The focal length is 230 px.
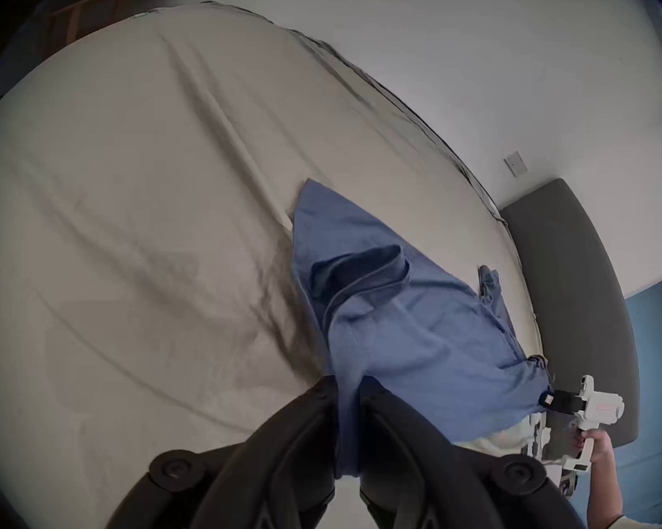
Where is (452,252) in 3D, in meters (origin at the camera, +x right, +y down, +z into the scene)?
(0.271, -0.029, 0.475)

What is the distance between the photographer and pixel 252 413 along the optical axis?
15.6 cm

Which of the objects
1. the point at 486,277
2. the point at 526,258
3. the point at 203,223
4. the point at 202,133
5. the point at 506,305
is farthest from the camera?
the point at 526,258

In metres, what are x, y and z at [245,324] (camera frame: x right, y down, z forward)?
(-0.073, 0.050, 0.186)

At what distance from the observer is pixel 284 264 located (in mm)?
230

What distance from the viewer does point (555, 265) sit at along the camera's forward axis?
31.81 inches

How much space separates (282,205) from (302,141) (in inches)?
5.59

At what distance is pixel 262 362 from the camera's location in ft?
0.592

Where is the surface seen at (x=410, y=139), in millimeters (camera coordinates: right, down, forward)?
(242, -403, 643)

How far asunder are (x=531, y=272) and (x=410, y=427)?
1.350 m

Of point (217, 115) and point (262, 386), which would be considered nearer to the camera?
point (262, 386)

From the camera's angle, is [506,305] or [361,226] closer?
[361,226]

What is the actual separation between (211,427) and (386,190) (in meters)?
0.426

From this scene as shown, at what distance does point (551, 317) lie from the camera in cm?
74.4

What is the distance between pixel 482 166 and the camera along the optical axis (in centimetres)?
105.2

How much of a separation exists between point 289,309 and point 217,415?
114 millimetres

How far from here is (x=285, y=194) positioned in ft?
0.878

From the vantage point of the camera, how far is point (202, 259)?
18.6cm

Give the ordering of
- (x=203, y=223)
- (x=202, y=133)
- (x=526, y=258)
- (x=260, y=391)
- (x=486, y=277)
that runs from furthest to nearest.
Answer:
(x=526, y=258) > (x=486, y=277) > (x=202, y=133) > (x=203, y=223) > (x=260, y=391)

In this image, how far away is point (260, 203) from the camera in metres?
0.243

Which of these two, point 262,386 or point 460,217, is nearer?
point 262,386

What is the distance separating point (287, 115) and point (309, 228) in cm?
23.6

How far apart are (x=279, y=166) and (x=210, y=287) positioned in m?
0.178
